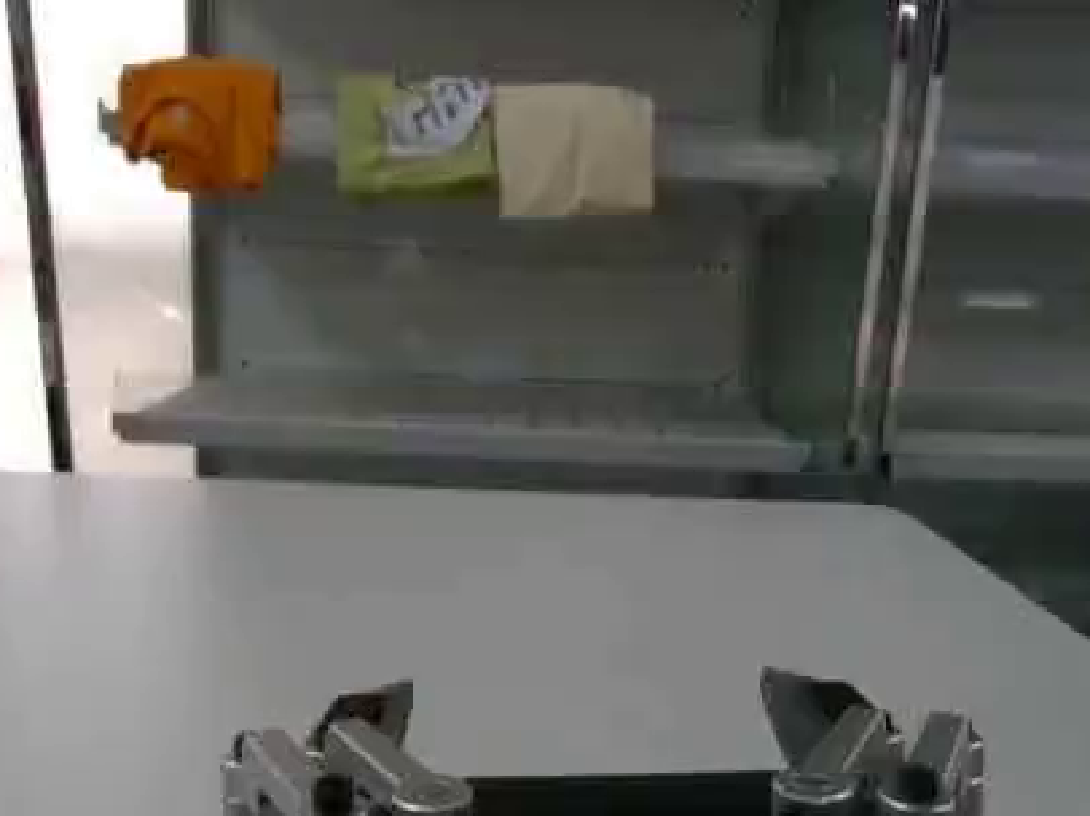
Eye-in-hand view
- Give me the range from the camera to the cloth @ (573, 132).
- I'd say 1064 millimetres.
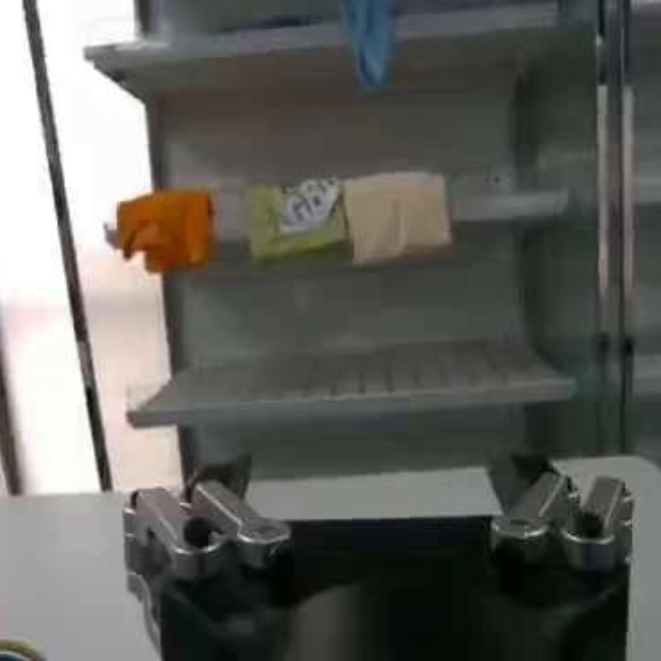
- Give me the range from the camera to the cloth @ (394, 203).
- I'd say 1123 millimetres.
